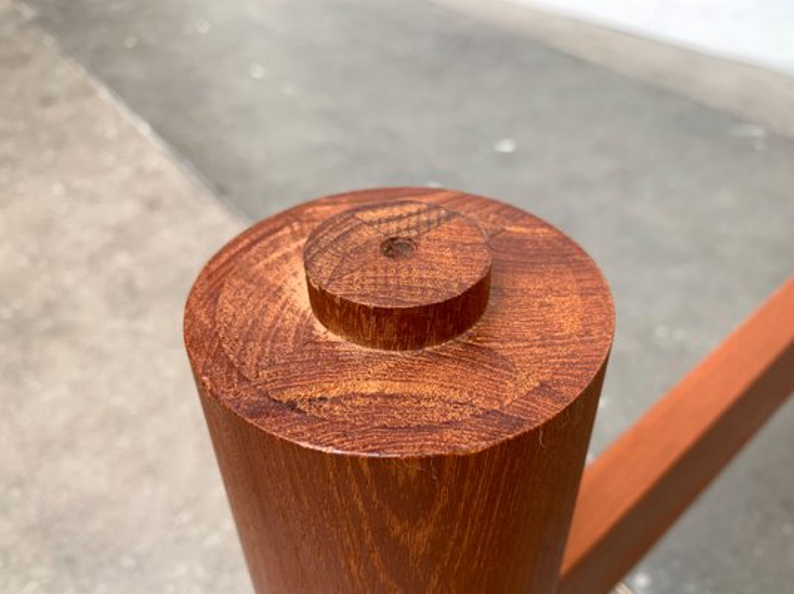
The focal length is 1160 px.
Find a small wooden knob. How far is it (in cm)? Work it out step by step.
Position in the image: (398, 273)
Edge pixels: (306, 275), (490, 273)
Size in pixels = √((490 - 306)² + (275 - 273)²) = 184 px
Real size ≈ 2.6 cm
Depth = focal length × real size / size in pixels = 1160 × 2.6 / 184 = 16.4 cm
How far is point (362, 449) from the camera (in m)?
0.149
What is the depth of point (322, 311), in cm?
16.4
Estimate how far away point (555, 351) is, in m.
0.163
